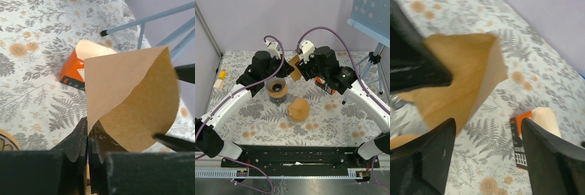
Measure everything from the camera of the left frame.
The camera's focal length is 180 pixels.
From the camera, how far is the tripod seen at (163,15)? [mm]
445

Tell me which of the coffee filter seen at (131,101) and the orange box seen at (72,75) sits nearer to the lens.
coffee filter

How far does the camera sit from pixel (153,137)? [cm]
15.1

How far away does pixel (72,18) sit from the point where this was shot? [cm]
56.6

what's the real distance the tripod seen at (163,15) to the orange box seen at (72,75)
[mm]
275

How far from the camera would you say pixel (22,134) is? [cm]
38.5

